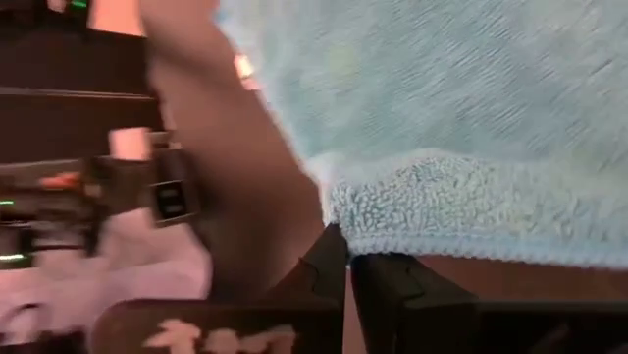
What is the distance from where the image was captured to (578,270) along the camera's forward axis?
0.122 meters

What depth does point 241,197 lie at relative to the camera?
0.295m

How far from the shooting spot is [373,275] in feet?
0.243

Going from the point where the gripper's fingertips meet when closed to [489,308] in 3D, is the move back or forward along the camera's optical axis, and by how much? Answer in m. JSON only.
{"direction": "back", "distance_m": 0.075}

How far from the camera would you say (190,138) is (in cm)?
35.0

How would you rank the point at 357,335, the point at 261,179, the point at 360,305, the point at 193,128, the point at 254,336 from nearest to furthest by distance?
the point at 254,336 < the point at 360,305 < the point at 357,335 < the point at 261,179 < the point at 193,128

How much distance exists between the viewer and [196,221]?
0.369 meters

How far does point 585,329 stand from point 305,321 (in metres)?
0.031

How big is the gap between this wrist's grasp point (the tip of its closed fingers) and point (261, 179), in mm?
170

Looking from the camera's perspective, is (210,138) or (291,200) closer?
(291,200)

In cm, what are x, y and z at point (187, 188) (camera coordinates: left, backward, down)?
(14.3, -35.7, 1.1)

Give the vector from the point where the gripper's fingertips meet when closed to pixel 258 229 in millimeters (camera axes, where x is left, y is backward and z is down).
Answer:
(60, -173, 27)

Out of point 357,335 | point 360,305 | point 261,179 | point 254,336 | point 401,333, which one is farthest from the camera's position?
point 261,179

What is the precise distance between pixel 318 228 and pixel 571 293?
142 mm

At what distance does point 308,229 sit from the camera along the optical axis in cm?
23.4

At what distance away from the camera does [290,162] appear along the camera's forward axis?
0.781 feet

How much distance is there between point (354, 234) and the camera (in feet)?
0.297

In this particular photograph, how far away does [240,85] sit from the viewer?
0.271 meters

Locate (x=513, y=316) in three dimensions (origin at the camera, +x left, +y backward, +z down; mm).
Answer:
(-22, -34, 15)

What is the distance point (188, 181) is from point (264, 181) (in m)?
0.138

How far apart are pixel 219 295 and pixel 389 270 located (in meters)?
0.332

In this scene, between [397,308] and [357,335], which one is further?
[357,335]

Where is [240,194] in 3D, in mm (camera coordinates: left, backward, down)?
(69, -296, 14)

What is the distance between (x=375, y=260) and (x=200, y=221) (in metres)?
0.324

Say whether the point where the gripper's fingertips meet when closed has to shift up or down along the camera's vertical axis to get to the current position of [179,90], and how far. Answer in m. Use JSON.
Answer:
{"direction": "up", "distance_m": 0.117}

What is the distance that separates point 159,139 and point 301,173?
24.4cm

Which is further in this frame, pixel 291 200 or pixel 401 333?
pixel 291 200
